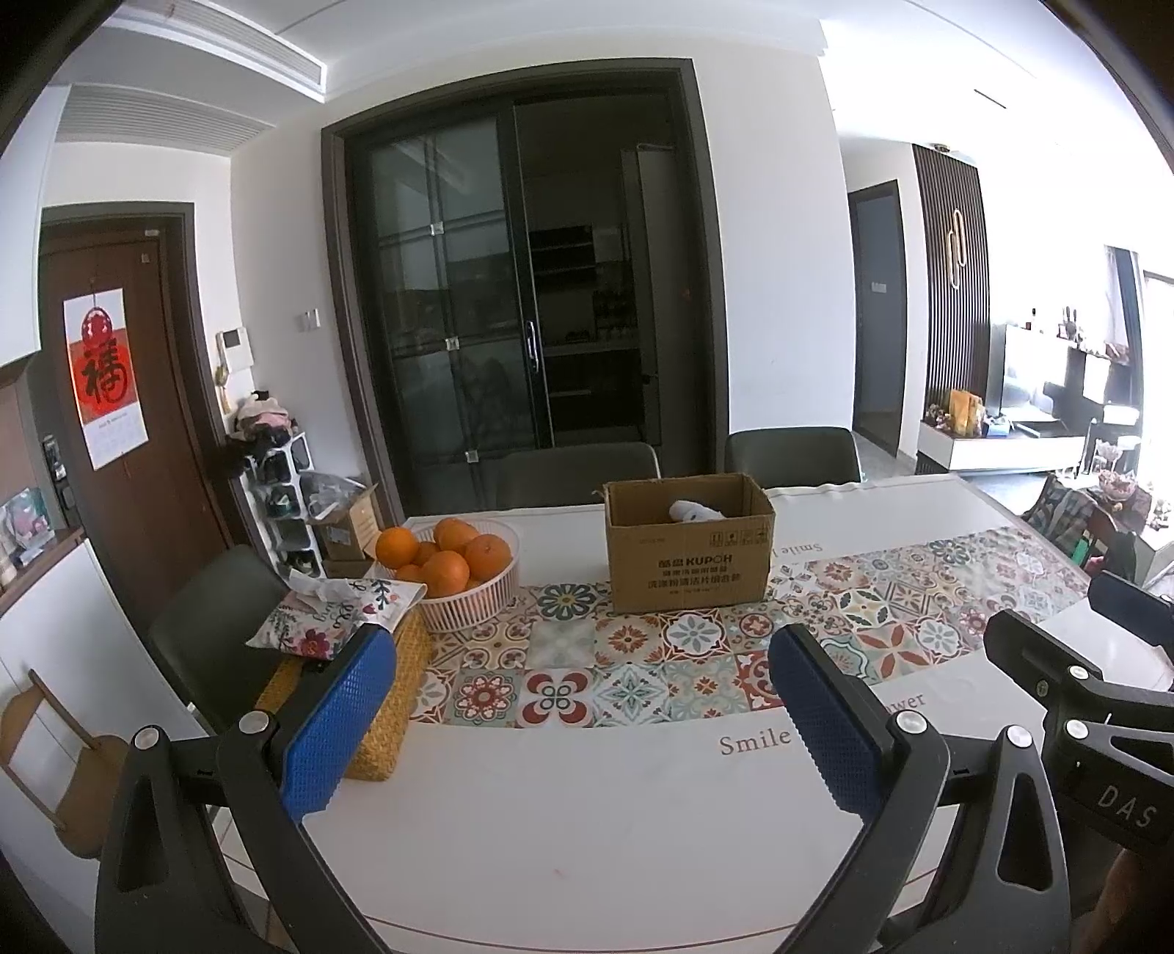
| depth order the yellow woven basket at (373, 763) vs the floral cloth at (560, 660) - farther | The floral cloth. |
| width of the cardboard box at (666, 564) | 22.9 cm. |
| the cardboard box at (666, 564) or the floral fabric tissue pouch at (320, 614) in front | The floral fabric tissue pouch. |
